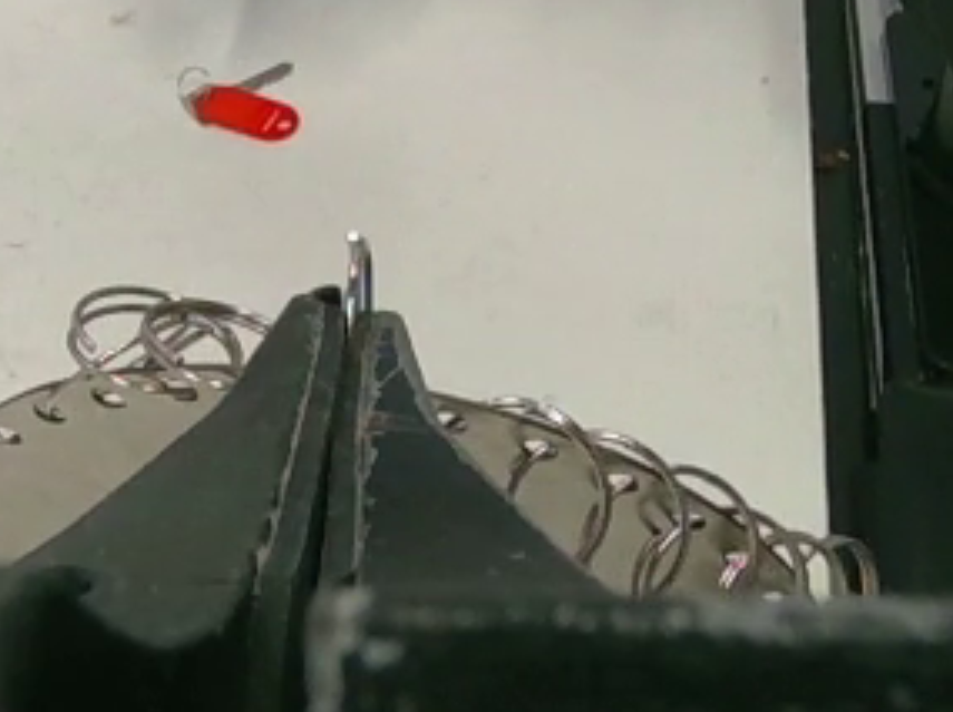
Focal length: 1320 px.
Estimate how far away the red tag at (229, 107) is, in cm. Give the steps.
Actual size ≈ 4.9 cm
Edge pixels: (192, 97), (295, 126)
Size in pixels = √((295 − 192)² + (126 − 97)²) = 107 px
Depth = focal length × actual size ÷ size in pixels = 1320 × 4.9 ÷ 107 = 60.4 cm
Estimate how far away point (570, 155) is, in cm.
54.3
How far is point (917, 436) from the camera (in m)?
0.44
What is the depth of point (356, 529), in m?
0.08
